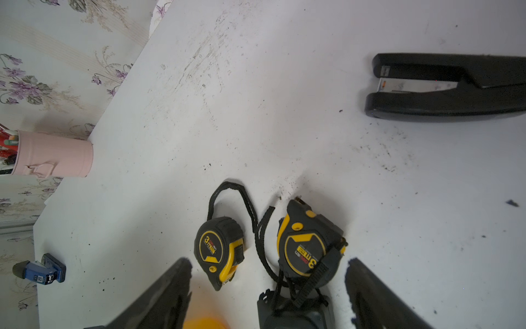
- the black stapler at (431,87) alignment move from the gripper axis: right 13.3 cm / up 7.3 cm
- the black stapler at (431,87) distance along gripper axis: 9.6 cm
